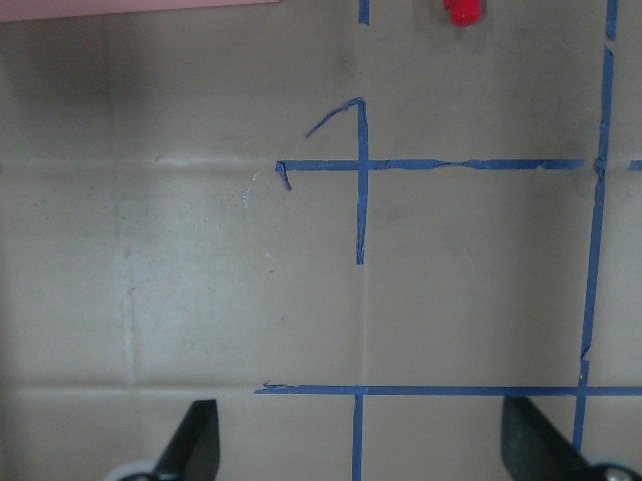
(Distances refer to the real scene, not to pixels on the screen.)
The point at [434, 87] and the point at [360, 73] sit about 2.9 inches from each other.
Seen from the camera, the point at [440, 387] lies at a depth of 19.9 inches.
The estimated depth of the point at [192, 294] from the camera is 19.5 inches.
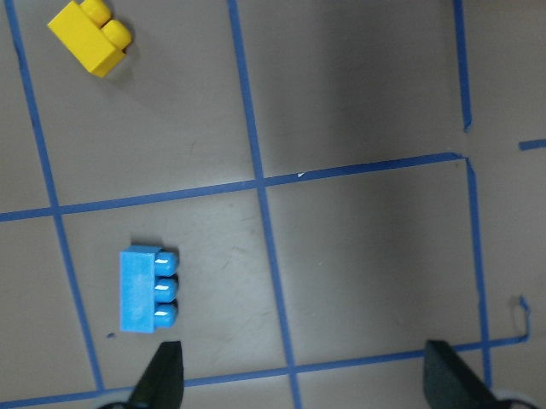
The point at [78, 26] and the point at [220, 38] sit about 5.7 inches from each other.
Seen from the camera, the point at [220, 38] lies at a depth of 17.0 inches.
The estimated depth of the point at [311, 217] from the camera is 18.2 inches.
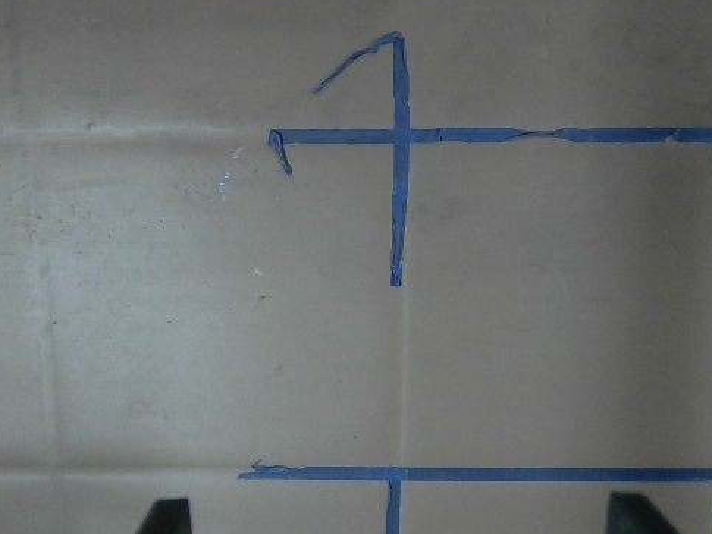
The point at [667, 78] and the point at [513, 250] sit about 5.9 inches from each other.
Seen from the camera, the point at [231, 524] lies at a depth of 20.0 inches.
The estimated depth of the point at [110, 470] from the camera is 19.7 inches.
